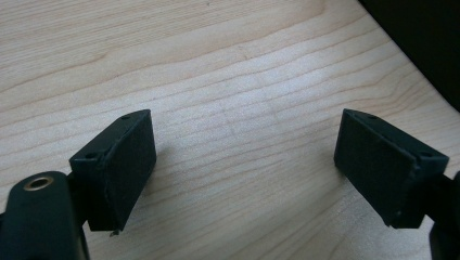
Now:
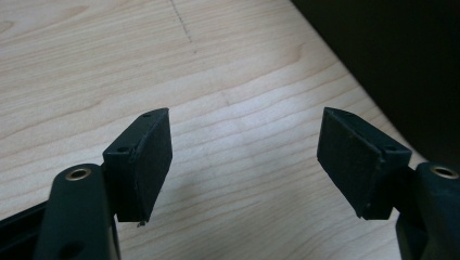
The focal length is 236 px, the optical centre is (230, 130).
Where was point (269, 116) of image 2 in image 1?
[292, 71]
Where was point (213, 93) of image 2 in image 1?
[229, 47]
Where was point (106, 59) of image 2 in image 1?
[111, 10]
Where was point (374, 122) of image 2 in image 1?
[409, 79]
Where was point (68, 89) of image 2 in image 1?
[70, 42]
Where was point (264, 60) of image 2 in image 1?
[284, 12]
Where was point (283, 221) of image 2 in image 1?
[310, 181]
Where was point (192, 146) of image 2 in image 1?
[207, 102]
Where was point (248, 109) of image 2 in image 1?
[269, 64]
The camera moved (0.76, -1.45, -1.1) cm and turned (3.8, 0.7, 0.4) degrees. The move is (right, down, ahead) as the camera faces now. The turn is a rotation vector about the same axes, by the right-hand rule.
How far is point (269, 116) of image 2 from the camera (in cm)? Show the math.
Same point in image 1: (292, 71)
Lens distortion: small
Without the rotation = (292, 71) rotated by (-3.8, -0.7, -0.4) degrees = (288, 87)
Shift in y = 87 - 116 = -29 px
Pixels from centre = 87 - 130 = -43 px
Depth = (focal length × move down - pixels from centre × move ahead) / shift = (236 × (-1.45) - (-43) × (-1.1)) / (-29) = (-342.2 - 47.3) / (-29) = -389.5 / (-29) = 13.4 cm
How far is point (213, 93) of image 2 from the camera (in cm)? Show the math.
Same point in image 1: (229, 47)
Lens distortion: small
Without the rotation = (229, 47) rotated by (-3.8, -0.7, -0.4) degrees = (226, 64)
Shift in y = 64 - 93 = -29 px
Pixels from centre = 64 - 130 = -66 px
Depth = (focal length × move down - pixels from centre × move ahead) / shift = (236 × (-1.45) - (-66) × (-1.1)) / (-29) = (-342.2 - 72.6) / (-29) = -414.8 / (-29) = 14.3 cm
